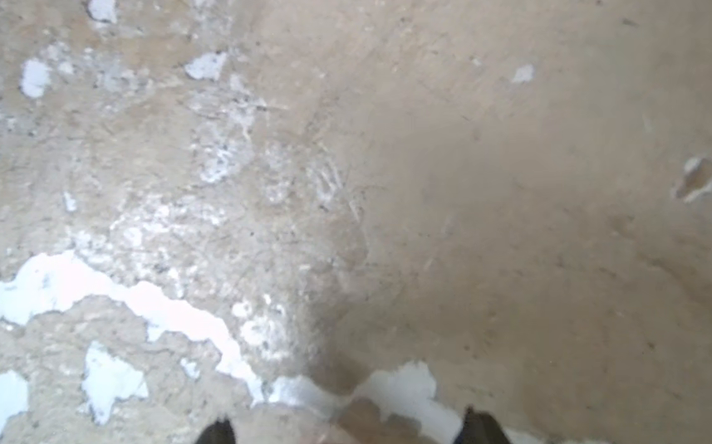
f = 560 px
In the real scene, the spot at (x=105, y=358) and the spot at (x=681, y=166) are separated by 12.7 cm, point to point.
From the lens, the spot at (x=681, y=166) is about 10.9 cm away.
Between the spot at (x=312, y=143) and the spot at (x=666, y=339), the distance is 7.9 cm.
